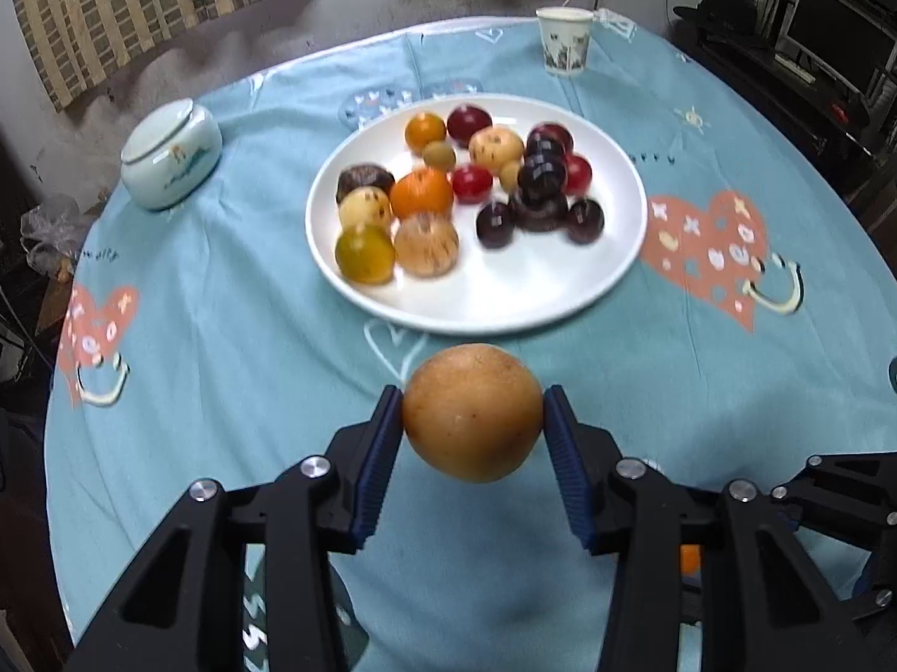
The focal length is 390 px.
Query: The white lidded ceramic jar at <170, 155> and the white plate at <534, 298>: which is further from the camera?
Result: the white lidded ceramic jar
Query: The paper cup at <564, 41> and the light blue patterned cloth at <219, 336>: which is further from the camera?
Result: the paper cup
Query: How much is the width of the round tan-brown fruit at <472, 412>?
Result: 4.4 centimeters
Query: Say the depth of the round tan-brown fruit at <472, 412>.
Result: 10.7 centimeters
